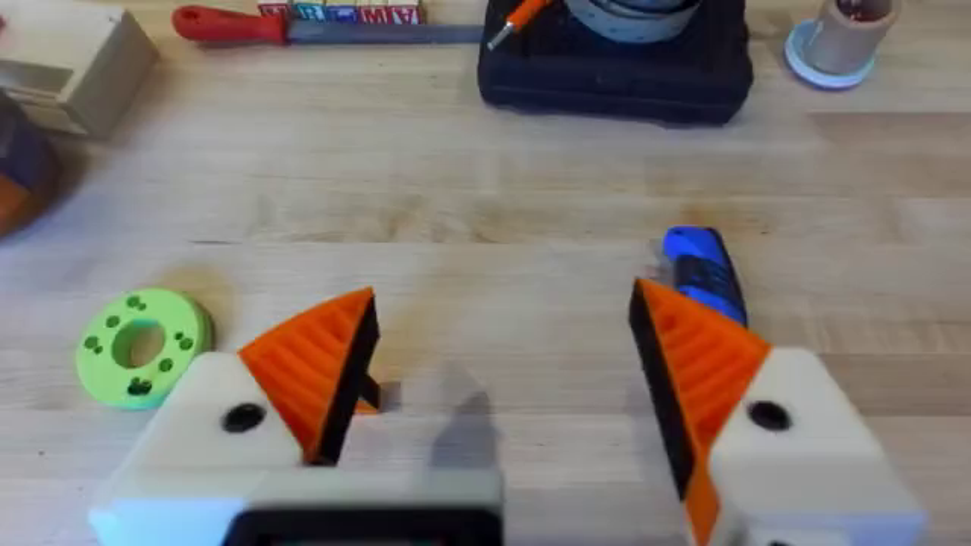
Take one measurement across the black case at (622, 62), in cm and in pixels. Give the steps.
True size ≈ 22.3 cm
Endpoints: (480, 62), (750, 62)
Apparent size = 750 - 480 = 270 px
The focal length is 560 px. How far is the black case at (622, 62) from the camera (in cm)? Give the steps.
Depth = focal length × true size / apparent size = 560 × 22.3 / 270 = 46.3 cm
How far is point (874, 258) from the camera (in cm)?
45.1
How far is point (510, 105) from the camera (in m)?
0.504
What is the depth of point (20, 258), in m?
0.450
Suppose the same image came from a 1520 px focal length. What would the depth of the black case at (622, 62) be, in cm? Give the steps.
Depth = focal length × true size / apparent size = 1520 × 22.3 / 270 = 125.5 cm
